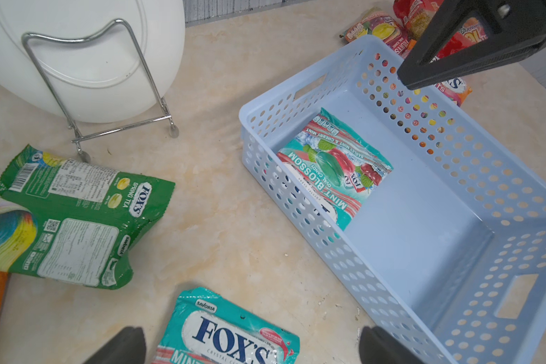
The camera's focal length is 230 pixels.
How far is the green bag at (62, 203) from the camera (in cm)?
22.8
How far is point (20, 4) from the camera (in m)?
0.19
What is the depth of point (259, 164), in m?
0.28
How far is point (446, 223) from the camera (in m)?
0.33
